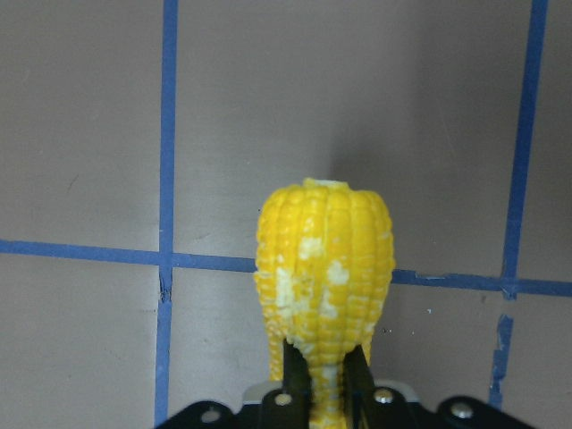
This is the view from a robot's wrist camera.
**Range to pixel 226,413?**
4.2 inches

**Estimate depth: pixel 235,263.**
11.5 inches

**How much extra distance from the camera does pixel 139,83 have compared with pixel 358,335?**
5.6 inches

**What's the depth of pixel 84,189 in this frame?**
11.6 inches

**Camera distance of pixel 22,356?**
12.3 inches

**I'd like the distance from the camera to pixel 434,379.**
11.5 inches

